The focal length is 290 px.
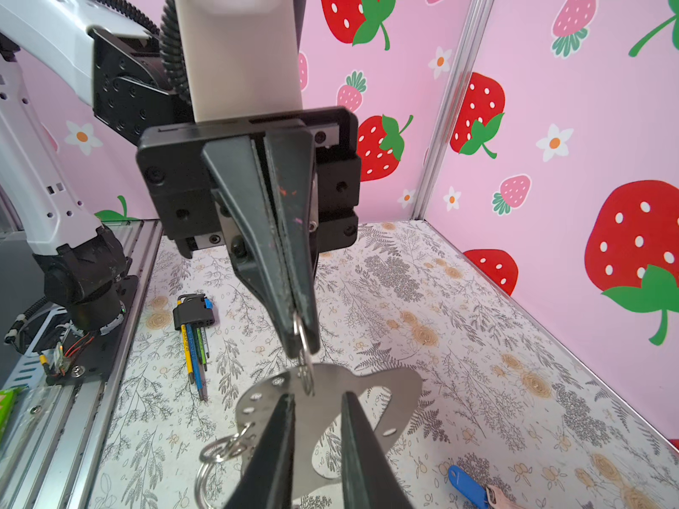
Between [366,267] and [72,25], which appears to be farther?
[366,267]

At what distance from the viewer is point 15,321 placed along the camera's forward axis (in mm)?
389

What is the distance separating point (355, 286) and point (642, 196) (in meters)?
0.466

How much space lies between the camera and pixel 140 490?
0.943ft

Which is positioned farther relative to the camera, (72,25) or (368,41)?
(368,41)

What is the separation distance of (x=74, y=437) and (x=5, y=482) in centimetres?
5.6

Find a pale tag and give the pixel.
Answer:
(497, 495)

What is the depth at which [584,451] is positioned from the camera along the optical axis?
1.334ft

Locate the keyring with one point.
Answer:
[306, 368]

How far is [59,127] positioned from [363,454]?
76.9 centimetres

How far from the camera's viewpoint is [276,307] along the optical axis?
8.9 centimetres

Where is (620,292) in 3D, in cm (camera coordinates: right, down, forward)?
(45.0, 5.6, 49.9)

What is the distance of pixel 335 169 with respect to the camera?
15.1 centimetres

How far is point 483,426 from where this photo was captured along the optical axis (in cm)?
40.8

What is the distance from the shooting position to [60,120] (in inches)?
20.08

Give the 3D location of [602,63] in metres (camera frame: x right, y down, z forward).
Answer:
(0.426, -0.292, 0.493)

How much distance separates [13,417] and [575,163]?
35.43 inches

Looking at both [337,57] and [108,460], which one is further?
[337,57]

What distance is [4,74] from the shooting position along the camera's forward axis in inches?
9.93

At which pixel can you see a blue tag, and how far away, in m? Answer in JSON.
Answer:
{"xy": [465, 484], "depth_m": 0.339}
